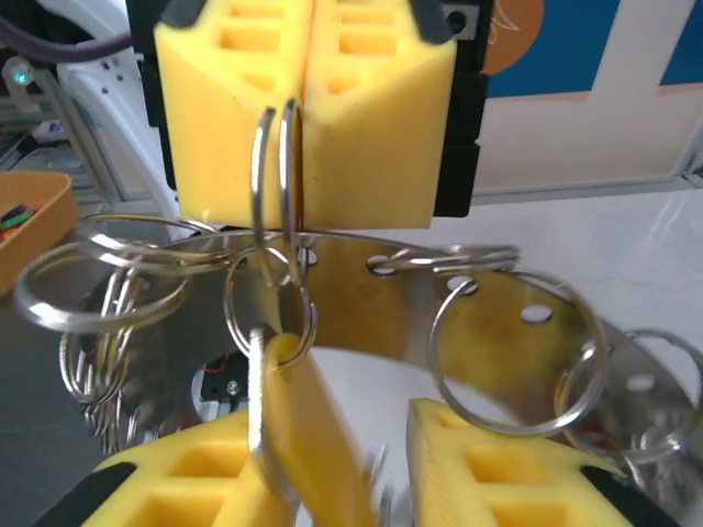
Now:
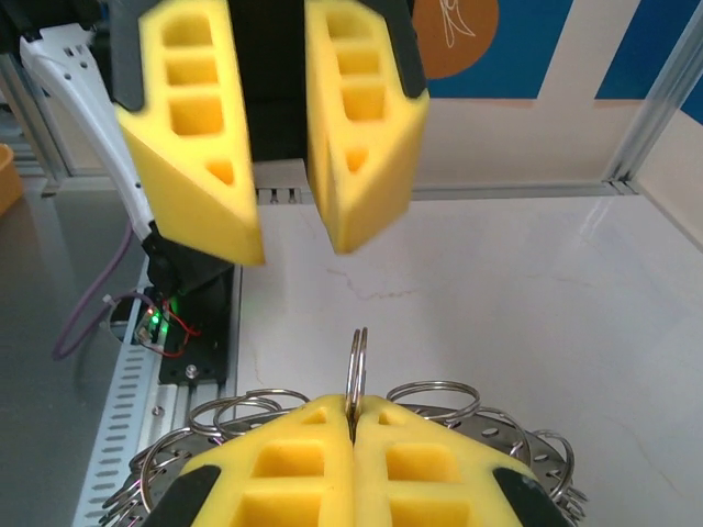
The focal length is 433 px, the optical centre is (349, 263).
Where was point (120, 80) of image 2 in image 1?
moved
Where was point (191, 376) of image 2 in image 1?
[232, 392]
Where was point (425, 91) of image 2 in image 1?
moved
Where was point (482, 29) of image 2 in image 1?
[526, 22]
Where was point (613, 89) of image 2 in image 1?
[680, 74]
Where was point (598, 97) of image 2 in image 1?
[662, 83]
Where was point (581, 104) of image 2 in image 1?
[643, 92]
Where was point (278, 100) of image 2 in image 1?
moved
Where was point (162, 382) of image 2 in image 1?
[203, 399]
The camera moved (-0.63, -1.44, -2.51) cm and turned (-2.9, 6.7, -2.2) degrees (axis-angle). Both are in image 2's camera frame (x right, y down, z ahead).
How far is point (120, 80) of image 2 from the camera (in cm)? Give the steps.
Same point in image 1: it moved, so can't triangulate
Estimated depth ≈ 8.7 cm
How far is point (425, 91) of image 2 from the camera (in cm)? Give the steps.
Same point in image 1: it moved, so can't triangulate
Estimated depth ≈ 9.8 cm
